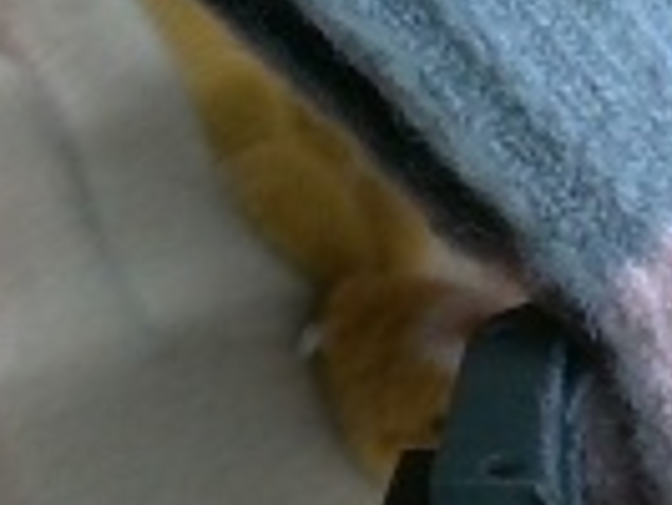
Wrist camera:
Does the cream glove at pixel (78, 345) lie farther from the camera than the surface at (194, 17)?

No

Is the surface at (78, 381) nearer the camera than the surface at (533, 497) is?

No

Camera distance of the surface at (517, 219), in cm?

8.5 centimetres

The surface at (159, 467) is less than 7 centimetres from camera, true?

No

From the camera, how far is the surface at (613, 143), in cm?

8.5 centimetres

